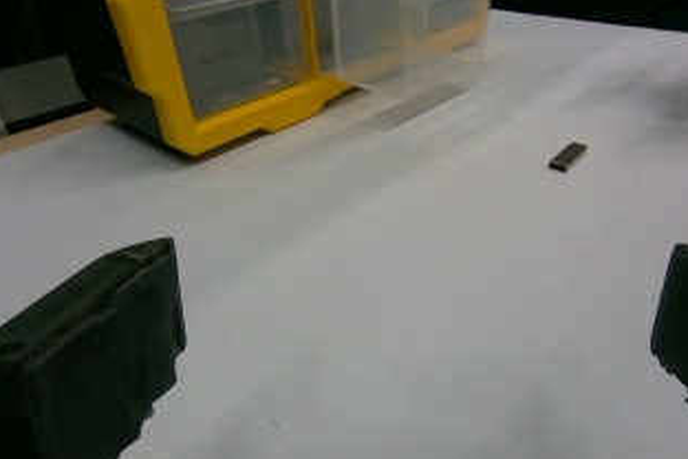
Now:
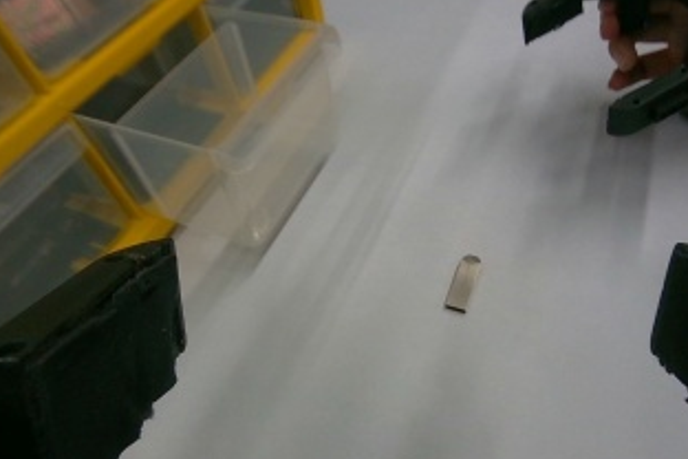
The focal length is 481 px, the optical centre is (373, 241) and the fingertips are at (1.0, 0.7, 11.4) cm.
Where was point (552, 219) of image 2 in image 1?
[659, 138]
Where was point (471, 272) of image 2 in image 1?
[576, 152]
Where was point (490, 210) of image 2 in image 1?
[603, 126]
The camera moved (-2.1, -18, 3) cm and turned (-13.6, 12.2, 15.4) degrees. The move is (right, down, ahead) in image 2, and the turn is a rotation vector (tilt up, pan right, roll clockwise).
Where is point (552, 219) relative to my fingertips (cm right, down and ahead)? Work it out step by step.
In image 1: (659, 138)
Lens distortion: small
Without the rotation = (659, 138) rotated by (13.6, -12.2, -15.4) degrees = (504, -35)
Disparity in y = -35 - 219 = -254 px
Pixels from centre = -35 - 241 = -276 px
Depth = (focal length × move down - pixels from centre × move ahead) / disparity = (481 × (-18) - (-276) × 3) / (-254) = (-8658 - (-828)) / (-254) = -7830 / (-254) = 30.8 cm
Right of the camera = (x - centre x) × depth / focal length = (552 - 373) × 30.8 / 481 = 11.5 cm
Down from the camera = (y - centre y) × depth / focal length = (219 - 241) × 30.8 / 481 = -1.4 cm
Offset = (right, down, depth) - fingertips = (11.5, -1.4, 30.8) - (1.0, 0.7, 11.4) = (10.5, -2.1, 19.4) cm
Between the fingers? no
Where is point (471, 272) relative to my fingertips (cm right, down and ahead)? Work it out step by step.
In image 1: (576, 152)
Lens distortion: small
Without the rotation = (576, 152) rotated by (13.6, -12.2, -15.4) degrees = (430, -4)
Disparity in y = -4 - 272 = -276 px
Pixels from centre = -4 - 241 = -245 px
Depth = (focal length × move down - pixels from centre × move ahead) / disparity = (481 × (-18) - (-245) × 3) / (-276) = (-8658 - (-735)) / (-276) = -7923 / (-276) = 28.7 cm
Right of the camera = (x - centre x) × depth / focal length = (471 - 373) × 28.7 / 481 = 5.8 cm
Down from the camera = (y - centre y) × depth / focal length = (272 - 241) × 28.7 / 481 = 1.8 cm
Offset = (right, down, depth) - fingertips = (5.8, 1.8, 28.7) - (1.0, 0.7, 11.4) = (4.8, 1.1, 17.3) cm
Between the fingers? no
